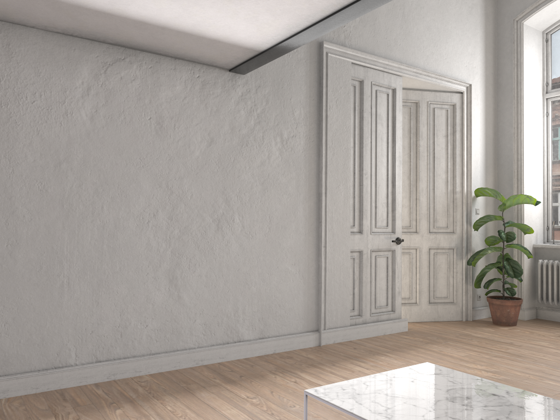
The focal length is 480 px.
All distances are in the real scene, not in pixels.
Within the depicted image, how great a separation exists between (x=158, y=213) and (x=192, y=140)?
66cm

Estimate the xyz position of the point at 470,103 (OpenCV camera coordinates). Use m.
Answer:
(2.36, -1.38, 6.02)

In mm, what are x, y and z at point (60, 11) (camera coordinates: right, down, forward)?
(-1375, -1267, 3036)

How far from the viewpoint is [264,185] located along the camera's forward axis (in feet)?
14.2

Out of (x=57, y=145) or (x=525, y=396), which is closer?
(x=525, y=396)

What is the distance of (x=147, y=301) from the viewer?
371cm

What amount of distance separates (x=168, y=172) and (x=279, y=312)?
5.26 ft

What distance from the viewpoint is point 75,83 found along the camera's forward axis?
3.44 meters

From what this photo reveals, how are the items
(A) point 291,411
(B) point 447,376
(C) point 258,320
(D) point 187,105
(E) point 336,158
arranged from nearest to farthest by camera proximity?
(B) point 447,376 < (A) point 291,411 < (D) point 187,105 < (C) point 258,320 < (E) point 336,158

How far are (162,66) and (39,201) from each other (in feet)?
4.55

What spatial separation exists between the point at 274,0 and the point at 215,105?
135 cm

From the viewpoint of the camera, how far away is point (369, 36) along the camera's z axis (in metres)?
5.10

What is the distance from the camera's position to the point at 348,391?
7.13 ft

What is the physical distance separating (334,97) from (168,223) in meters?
2.13

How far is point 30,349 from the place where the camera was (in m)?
3.26

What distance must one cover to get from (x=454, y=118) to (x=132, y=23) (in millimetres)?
4196

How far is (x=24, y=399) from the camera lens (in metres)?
3.12

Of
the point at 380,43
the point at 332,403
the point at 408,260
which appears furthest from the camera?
the point at 408,260

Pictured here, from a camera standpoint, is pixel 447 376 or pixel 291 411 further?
pixel 291 411

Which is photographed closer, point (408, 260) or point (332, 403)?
point (332, 403)

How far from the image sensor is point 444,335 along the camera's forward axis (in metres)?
5.12

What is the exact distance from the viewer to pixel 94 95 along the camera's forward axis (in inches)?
138

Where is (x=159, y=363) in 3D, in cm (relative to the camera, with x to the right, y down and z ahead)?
(-93, 115, 373)
